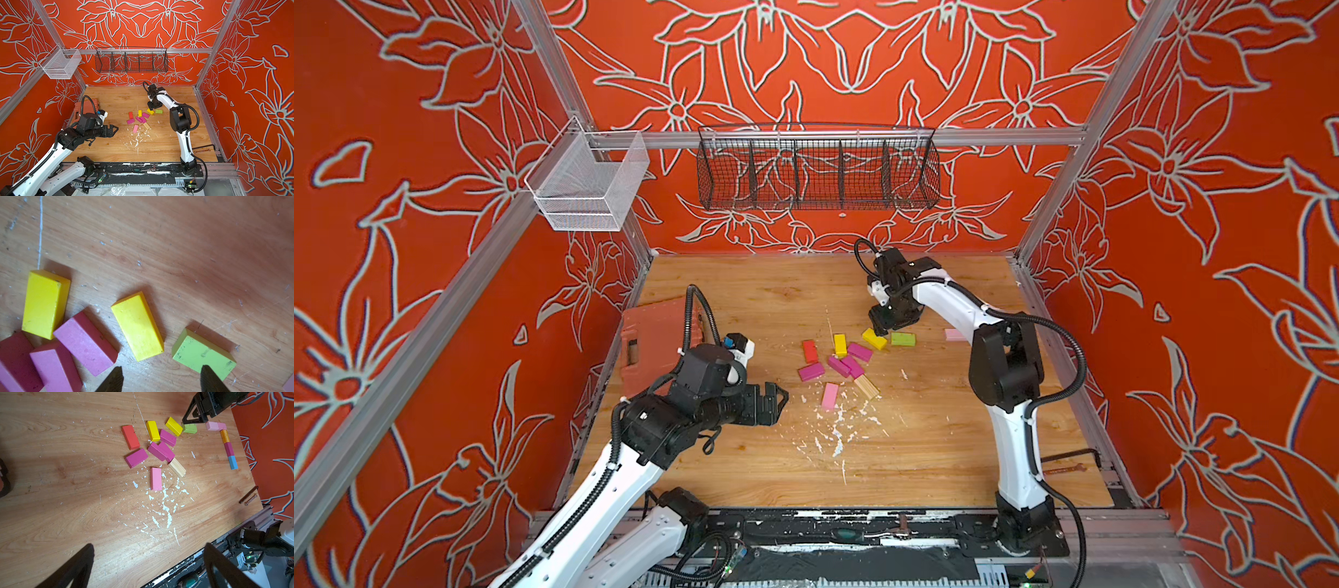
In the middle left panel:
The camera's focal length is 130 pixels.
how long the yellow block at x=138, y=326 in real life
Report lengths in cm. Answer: Roughly 6.2 cm.
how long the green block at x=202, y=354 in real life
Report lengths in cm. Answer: Roughly 6.5 cm.
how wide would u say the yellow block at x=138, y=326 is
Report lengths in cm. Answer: Roughly 3.2 cm.
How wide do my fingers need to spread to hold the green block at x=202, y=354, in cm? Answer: Roughly 3.3 cm.
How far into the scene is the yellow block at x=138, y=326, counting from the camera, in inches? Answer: Roughly 5.0 in.
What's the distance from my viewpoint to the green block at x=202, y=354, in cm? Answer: Roughly 13.4 cm.
